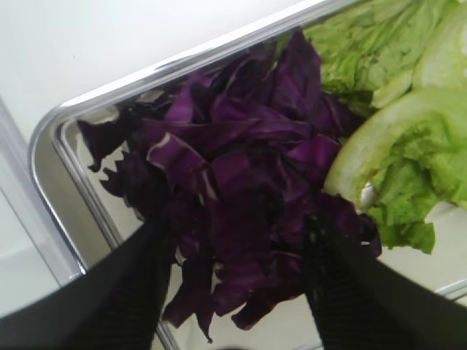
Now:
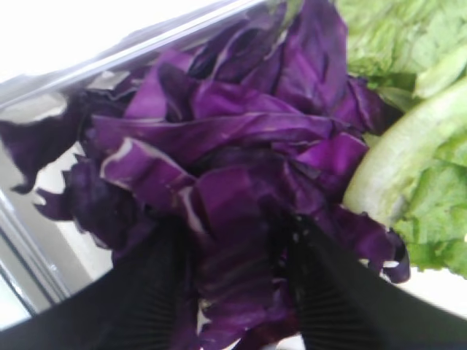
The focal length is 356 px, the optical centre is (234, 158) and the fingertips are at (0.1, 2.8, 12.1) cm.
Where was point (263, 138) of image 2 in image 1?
[262, 138]
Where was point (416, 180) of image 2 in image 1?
[382, 174]
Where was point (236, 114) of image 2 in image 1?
[241, 119]
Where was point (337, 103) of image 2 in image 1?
[315, 112]
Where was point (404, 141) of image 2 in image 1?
[365, 139]
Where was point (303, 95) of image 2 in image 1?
[290, 106]
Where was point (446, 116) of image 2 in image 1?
[394, 121]
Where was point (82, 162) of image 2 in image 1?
[132, 154]
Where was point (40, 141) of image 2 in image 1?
[103, 137]
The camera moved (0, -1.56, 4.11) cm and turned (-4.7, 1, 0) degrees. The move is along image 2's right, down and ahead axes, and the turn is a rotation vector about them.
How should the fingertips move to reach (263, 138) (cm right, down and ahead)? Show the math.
Match in image 1: (262, 138)
Lens distortion: small
Without the rotation = (262, 138) rotated by (4.7, -1, 0) degrees = (256, 109)
Shift in y = 109 - 138 = -29 px
Pixels from centre = 109 - 158 = -49 px
Depth = (focal length · move down - pixels from centre · move ahead) / shift = (356 · (-1.56) - (-49) · 4.11) / (-29) = (-555.36 - (-201.39)) / (-29) = -353.97 / (-29) = 12.2 cm
Right of the camera = (x - centre x) · depth / focal length = (263 - 234) · 12.2 / 356 = 1.0 cm
Down from the camera = (y - centre y) · depth / focal length = (138 - 158) · 12.2 / 356 = -0.7 cm
Offset = (right, down, depth) - fingertips = (1.0, -0.7, 12.2) - (0.1, 2.8, 12.1) = (0.9, -3.5, 0.1) cm
Is that point where the fingertips would close? no
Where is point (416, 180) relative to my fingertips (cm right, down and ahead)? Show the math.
Match in image 1: (382, 174)
Lens distortion: small
Without the rotation = (382, 174) rotated by (4.7, -1, 0) degrees = (375, 145)
Shift in x = 375 - 416 = -41 px
Pixels from centre = 375 - 234 = 141 px
Depth = (focal length · move right - pixels from centre · move ahead) / shift = (356 · 0 - 141 · 4.11) / (-41) = (0 - 579.51) / (-41) = -579.51 / (-41) = 14.1 cm
Right of the camera = (x - centre x) · depth / focal length = (416 - 234) · 14.1 / 356 = 7.2 cm
Down from the camera = (y - centre y) · depth / focal length = (180 - 158) · 14.1 / 356 = 0.9 cm
Offset = (right, down, depth) - fingertips = (7.2, 0.9, 14.1) - (0.1, 2.8, 12.1) = (7.1, -1.9, 2.0) cm
Is that point where the fingertips would close? no
